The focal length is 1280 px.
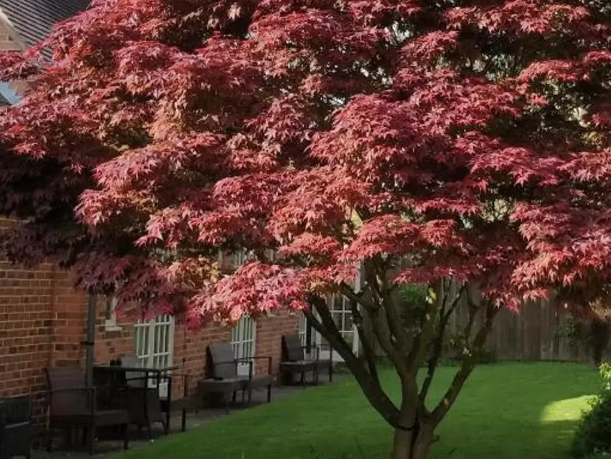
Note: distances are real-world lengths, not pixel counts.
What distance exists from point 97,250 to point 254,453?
445cm

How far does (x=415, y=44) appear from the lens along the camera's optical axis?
8254 millimetres

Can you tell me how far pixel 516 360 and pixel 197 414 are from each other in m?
9.85

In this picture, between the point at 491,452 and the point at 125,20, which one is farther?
the point at 491,452

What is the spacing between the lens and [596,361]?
77.4 ft

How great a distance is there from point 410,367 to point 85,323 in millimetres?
5749

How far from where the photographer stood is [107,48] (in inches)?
351

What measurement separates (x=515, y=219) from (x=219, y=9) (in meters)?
2.56

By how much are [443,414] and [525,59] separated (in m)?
2.82

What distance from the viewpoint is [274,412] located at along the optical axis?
17.2 m

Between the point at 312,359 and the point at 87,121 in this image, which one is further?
the point at 312,359

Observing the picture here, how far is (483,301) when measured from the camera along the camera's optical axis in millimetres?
9368

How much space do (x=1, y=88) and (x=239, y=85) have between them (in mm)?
6319

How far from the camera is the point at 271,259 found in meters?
9.15

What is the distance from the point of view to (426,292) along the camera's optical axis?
12.0 metres

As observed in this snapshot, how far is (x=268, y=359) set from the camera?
2199 cm

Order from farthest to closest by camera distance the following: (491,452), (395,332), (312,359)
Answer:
(312,359) > (491,452) > (395,332)

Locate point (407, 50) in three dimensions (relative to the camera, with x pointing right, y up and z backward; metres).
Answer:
(0.67, 1.17, -8.30)

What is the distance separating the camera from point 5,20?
44.5 feet

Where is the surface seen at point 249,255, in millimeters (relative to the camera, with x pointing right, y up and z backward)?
(-389, -180, -9204)

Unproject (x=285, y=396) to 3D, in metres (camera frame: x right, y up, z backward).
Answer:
(-0.28, -2.49, -19.51)

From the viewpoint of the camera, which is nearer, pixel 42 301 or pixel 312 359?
pixel 42 301

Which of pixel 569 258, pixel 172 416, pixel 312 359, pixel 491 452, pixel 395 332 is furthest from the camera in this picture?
pixel 312 359
